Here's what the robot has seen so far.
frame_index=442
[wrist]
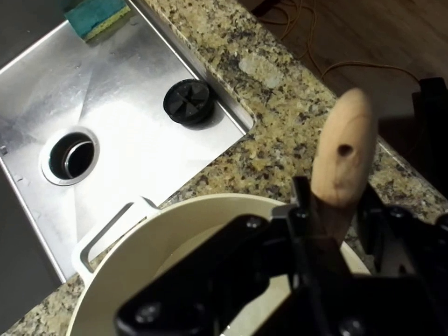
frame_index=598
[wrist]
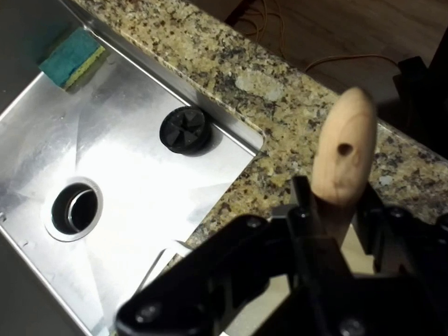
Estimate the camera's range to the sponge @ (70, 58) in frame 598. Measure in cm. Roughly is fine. 65
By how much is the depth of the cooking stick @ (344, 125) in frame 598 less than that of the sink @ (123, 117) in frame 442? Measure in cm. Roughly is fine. 48
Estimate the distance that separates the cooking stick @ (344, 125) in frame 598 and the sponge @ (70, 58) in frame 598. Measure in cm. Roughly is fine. 68
